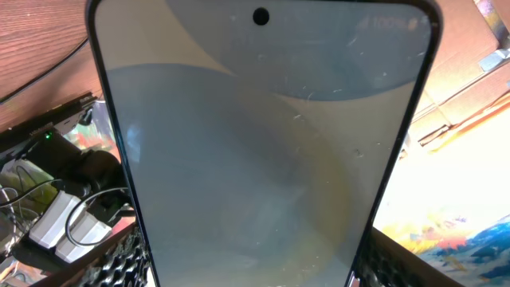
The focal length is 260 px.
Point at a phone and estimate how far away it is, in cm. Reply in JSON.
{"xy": [263, 90], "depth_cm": 6.0}
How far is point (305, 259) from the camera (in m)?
0.088
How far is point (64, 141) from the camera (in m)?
0.443
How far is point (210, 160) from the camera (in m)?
0.070
